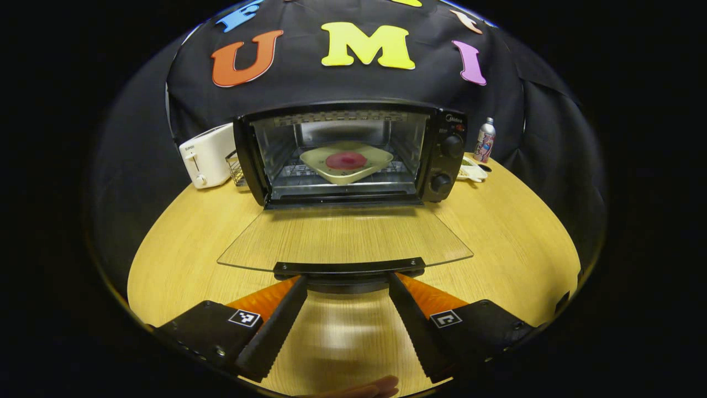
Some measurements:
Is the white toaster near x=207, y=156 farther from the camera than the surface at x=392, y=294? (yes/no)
Yes.

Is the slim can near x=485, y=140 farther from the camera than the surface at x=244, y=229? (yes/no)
Yes.

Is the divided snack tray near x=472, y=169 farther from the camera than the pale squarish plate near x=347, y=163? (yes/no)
Yes.

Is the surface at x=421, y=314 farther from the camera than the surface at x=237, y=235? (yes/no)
No.

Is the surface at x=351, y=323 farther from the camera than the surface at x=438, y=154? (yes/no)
No.

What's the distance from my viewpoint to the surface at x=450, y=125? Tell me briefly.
206 mm from the camera.

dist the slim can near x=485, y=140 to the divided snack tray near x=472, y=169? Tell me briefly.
About 184 mm apart.

